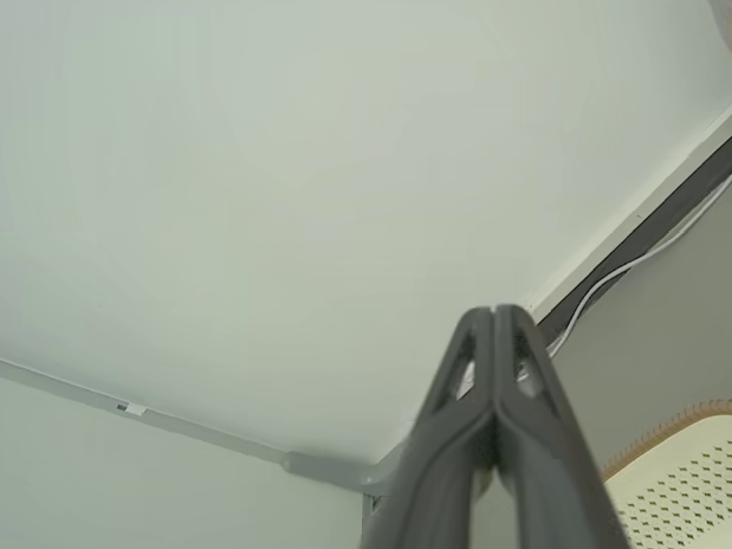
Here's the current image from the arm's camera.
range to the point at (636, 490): 44.2 centimeters.
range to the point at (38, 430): 79.7 centimeters.
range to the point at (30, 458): 77.0 centimeters.
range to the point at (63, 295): 78.2 centimeters.
